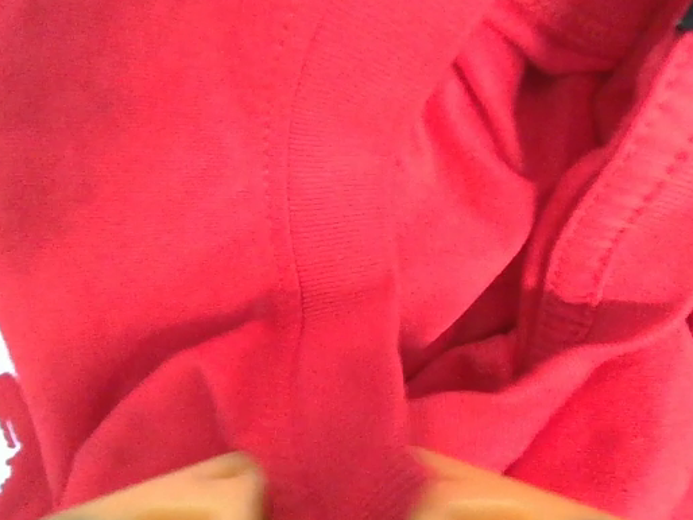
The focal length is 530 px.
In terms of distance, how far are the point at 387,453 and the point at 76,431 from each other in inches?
2.13

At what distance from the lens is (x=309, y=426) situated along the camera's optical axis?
0.08 metres

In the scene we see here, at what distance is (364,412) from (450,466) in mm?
16

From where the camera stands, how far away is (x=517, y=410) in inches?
3.69

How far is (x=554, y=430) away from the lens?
0.10 meters

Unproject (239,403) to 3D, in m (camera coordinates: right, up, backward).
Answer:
(-0.017, -0.022, -0.080)

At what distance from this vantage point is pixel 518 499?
0.07 meters

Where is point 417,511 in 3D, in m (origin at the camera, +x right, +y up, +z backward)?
(0.009, -0.033, -0.069)

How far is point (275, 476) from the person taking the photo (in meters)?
0.07

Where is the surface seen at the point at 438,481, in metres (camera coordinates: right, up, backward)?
(0.013, -0.032, -0.075)

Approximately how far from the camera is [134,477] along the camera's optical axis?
80mm

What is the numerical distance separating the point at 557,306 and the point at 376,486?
0.05m

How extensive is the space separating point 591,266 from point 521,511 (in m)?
0.05

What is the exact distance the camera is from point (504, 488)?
0.242 ft

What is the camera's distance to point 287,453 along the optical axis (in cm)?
7.6

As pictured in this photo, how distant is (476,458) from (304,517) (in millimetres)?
34

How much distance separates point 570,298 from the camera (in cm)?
9.9
